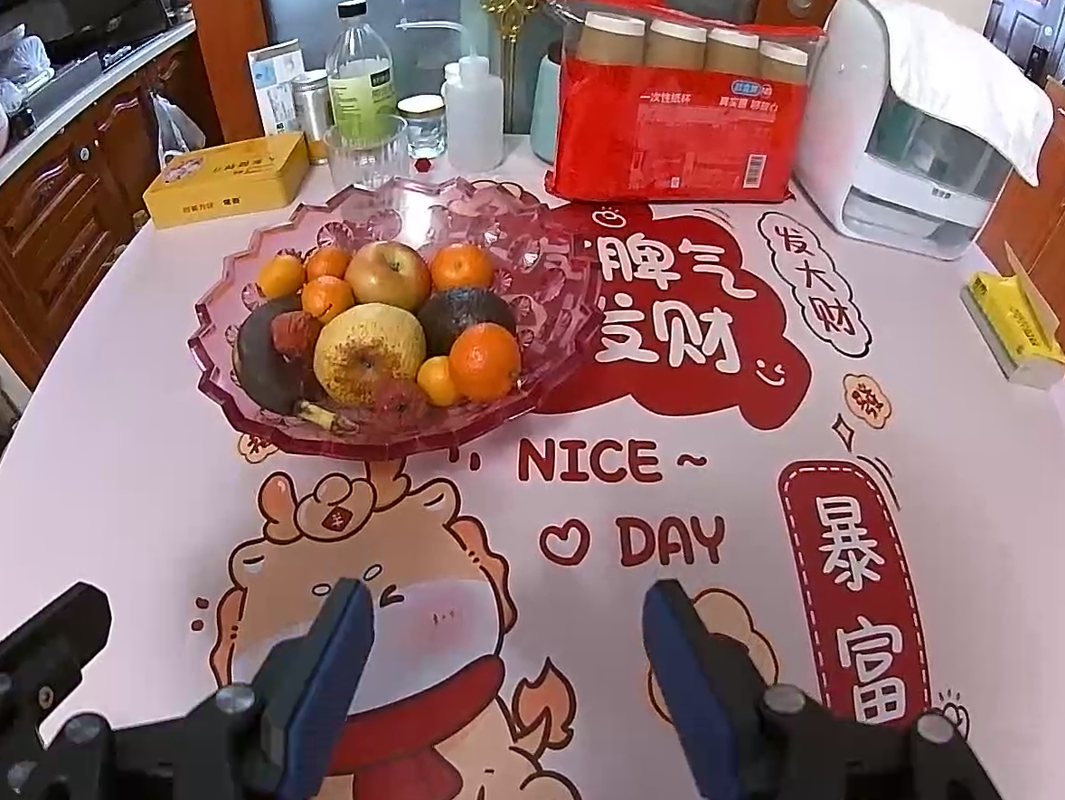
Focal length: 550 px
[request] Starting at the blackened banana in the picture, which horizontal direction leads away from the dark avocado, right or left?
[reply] left
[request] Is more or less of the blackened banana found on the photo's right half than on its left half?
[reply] less
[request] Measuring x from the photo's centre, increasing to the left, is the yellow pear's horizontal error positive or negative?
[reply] positive
